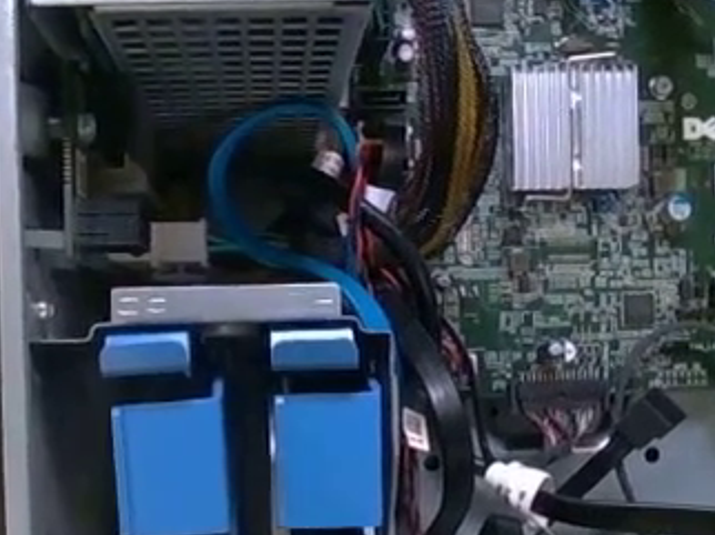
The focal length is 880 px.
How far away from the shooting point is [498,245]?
1.020ft

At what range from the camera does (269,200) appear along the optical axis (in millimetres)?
246

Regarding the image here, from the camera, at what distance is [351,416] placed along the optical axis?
6.54 inches

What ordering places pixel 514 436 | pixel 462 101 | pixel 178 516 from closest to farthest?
pixel 178 516, pixel 462 101, pixel 514 436

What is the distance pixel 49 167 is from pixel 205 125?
0.066 m

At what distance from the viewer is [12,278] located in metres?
0.149

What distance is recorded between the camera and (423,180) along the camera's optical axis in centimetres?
24.7

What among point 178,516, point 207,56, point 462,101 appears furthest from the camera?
point 462,101

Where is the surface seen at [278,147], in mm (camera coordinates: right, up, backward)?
(-22, 32, -242)

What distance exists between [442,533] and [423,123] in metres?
0.109

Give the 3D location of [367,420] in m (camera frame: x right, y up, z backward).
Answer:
(0.002, -0.029, -0.167)

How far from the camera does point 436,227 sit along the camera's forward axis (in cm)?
24.8

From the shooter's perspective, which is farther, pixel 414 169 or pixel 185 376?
pixel 414 169

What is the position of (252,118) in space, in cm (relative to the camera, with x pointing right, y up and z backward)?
(-2.7, 3.7, -22.3)

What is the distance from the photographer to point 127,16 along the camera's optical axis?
163 mm

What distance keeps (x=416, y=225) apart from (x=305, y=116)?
46 mm

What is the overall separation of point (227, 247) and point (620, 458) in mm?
154

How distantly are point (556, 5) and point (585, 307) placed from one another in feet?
0.344

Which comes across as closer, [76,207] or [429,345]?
[76,207]

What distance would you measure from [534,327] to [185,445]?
176 millimetres

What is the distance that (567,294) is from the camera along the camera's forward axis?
31.2 cm

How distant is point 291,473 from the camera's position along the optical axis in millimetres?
164

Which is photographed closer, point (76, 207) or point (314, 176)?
point (76, 207)
